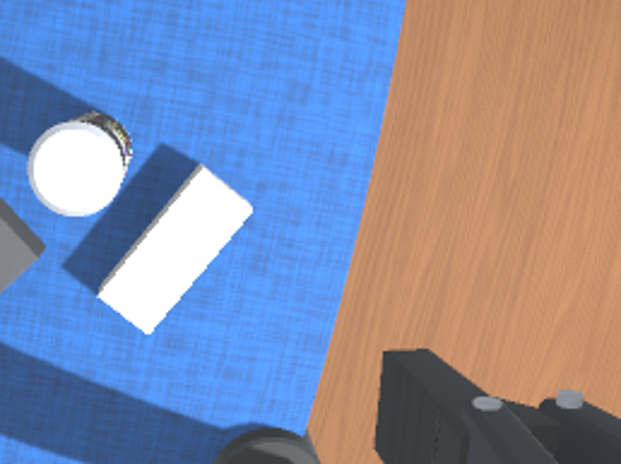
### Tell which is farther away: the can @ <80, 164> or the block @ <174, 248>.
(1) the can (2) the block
2

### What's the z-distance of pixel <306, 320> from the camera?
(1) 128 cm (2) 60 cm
2

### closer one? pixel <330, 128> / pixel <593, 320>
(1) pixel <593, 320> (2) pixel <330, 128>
2

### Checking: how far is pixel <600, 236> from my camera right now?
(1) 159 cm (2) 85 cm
1

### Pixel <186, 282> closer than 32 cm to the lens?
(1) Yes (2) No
2

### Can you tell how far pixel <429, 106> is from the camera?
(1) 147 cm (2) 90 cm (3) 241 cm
1

